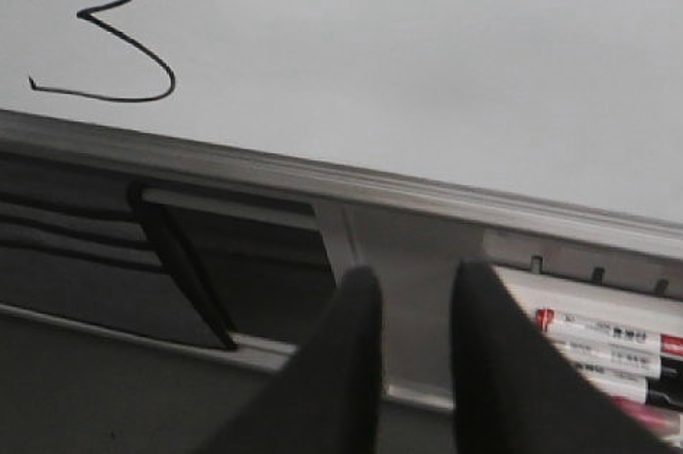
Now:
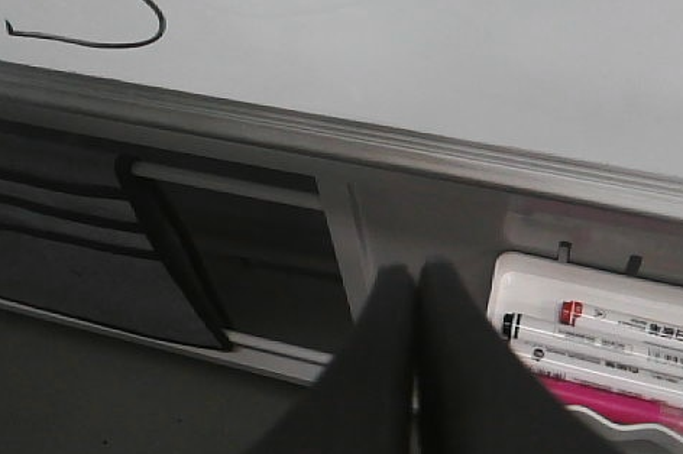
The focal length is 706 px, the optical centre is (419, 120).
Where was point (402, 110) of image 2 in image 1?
[389, 156]
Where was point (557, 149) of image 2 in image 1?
[524, 190]
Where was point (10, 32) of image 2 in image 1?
[33, 87]
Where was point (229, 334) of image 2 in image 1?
[232, 336]
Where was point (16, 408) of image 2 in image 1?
[24, 403]
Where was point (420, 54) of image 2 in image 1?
[403, 108]
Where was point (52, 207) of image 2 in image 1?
[66, 228]
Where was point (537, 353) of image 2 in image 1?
hidden
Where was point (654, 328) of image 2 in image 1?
[617, 332]
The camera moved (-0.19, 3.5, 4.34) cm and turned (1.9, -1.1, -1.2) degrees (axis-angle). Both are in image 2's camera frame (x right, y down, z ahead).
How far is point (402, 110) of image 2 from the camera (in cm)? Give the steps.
Match in image 1: (389, 156)
Lens distortion: small
With the camera's turn undone = (389, 156) rotated by (-1.9, 1.1, 1.2) degrees = (402, 179)
Parallax in y = 179 - 110 = 69 px
Pixels from centre = 179 - 120 = 59 px
Depth = (focal length · move down - pixels from centre · move ahead) / parallax = (706 · 3.5 - 59 · 4.34) / 69 = (2471 - 256.06) / 69 = 2214.94 / 69 = 32.1 cm
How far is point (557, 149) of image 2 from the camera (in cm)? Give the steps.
Match in image 1: (524, 190)
Lens distortion: small
With the camera's turn undone = (524, 190) rotated by (-1.9, 1.1, 1.2) degrees = (537, 216)
Parallax in y = 216 - 149 = 67 px
Pixels from centre = 216 - 120 = 96 px
Depth = (focal length · move down - pixels from centre · move ahead) / parallax = (706 · 3.5 - 96 · 4.34) / 67 = (2471 - 416.64) / 67 = 2054.36 / 67 = 30.7 cm
